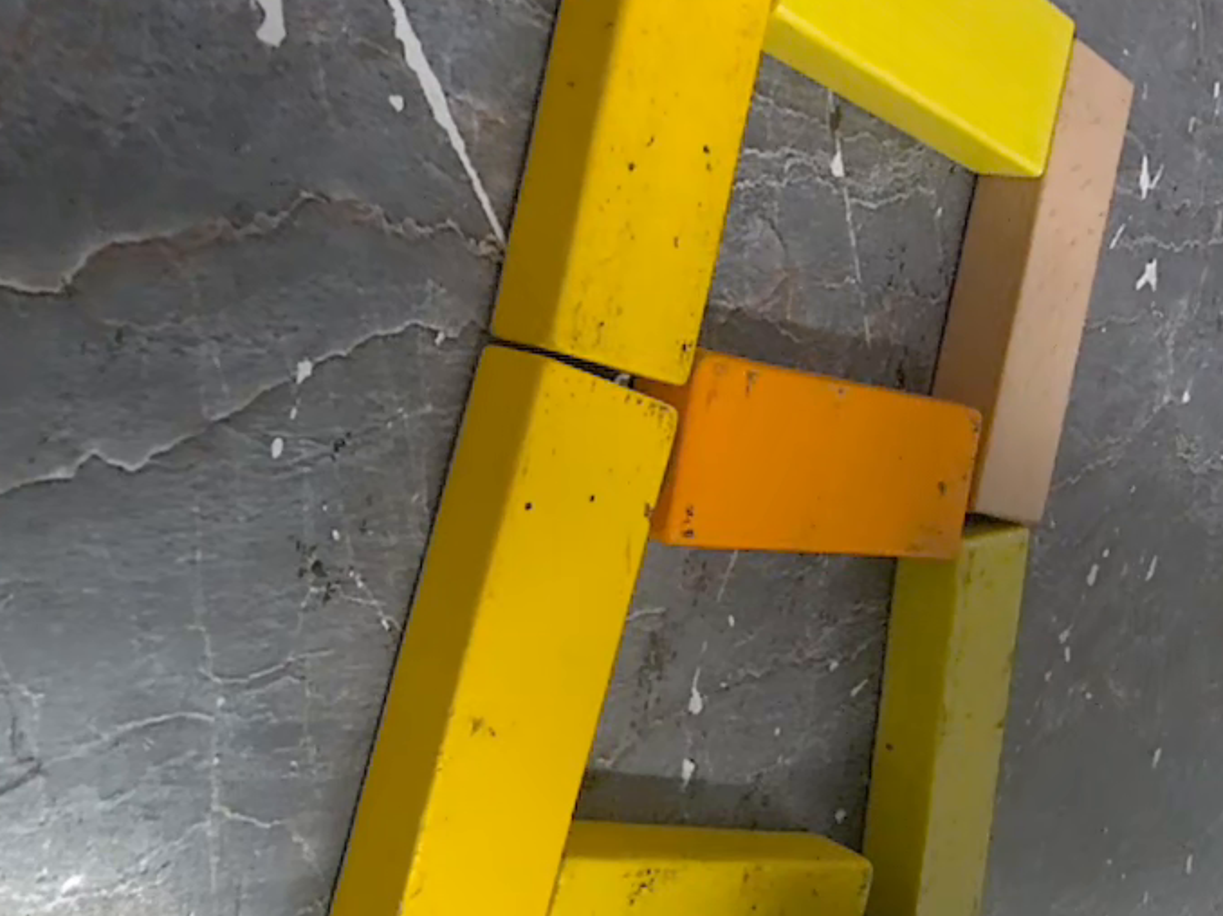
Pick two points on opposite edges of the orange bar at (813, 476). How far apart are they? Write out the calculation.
Actual size ~ 2.8 cm
Edge pixels: (800, 552), (830, 380)
Apparent size = sqrt((830 - 800)**2 + (552 - 380)**2) = 175 px
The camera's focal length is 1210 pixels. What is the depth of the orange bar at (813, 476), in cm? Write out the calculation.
Distance = focal length * actual size / apparent size = 1210 * 2.8 / 175 = 19.4 cm
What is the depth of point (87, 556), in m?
0.141
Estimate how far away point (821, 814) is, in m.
0.246
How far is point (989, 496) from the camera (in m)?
0.240
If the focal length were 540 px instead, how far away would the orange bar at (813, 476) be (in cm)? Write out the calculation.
Distance = focal length * actual size / apparent size = 540 * 2.8 / 175 = 8.6 cm
